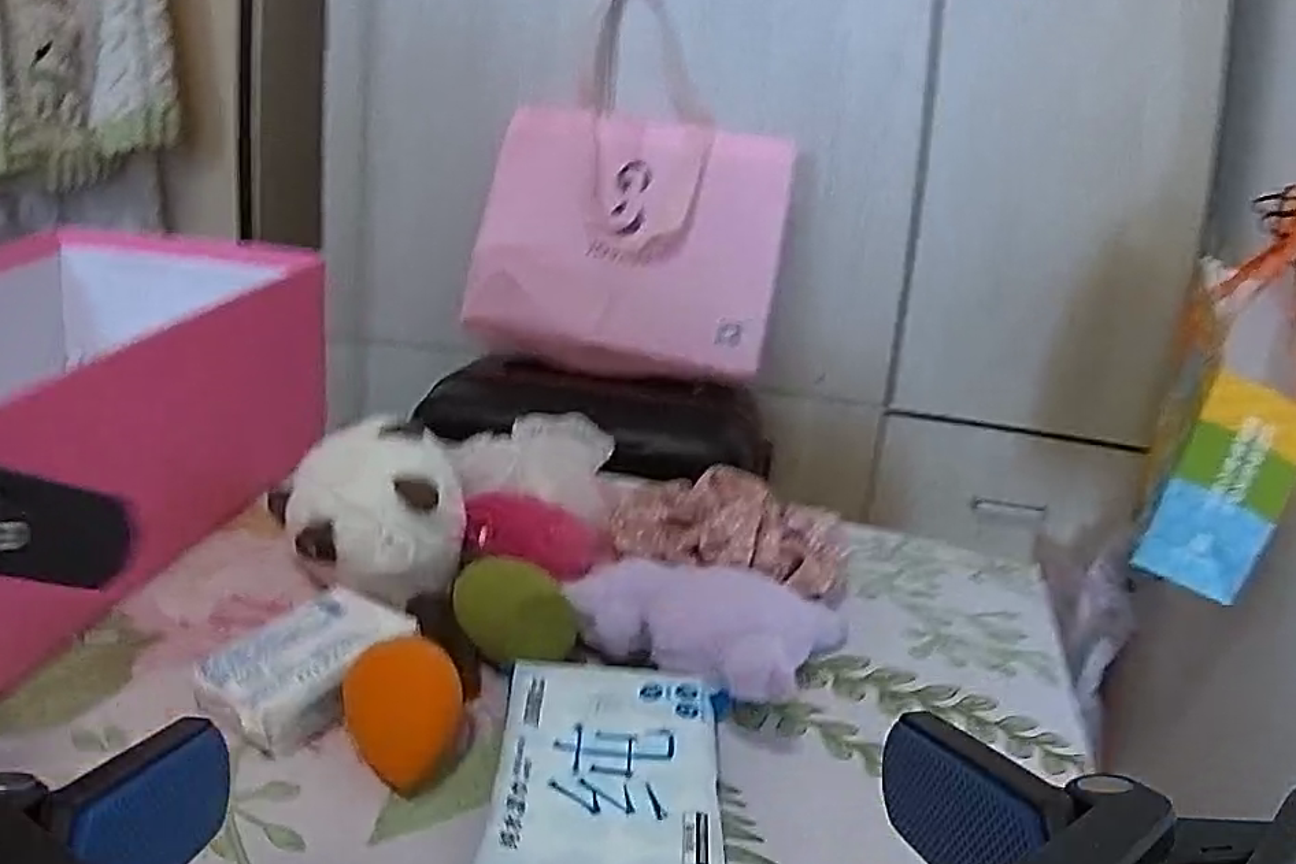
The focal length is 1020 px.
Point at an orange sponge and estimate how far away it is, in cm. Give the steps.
Position in the image: (404, 711)
Edge pixels: (373, 645), (439, 776)
Size in the image = sqrt((439 - 373)**2 + (776 - 645)**2) = 147 px
True size ~ 4.9 cm
Depth = focal length * true size / size in the image = 1020 * 4.9 / 147 = 34.0 cm
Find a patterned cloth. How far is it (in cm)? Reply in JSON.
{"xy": [730, 526], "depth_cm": 42.8}
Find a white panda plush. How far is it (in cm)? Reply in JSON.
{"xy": [381, 512], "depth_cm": 39.6}
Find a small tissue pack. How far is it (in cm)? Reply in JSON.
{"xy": [299, 656], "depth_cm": 35.0}
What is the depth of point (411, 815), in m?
0.315
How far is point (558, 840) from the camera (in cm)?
28.5
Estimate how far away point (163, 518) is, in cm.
42.8
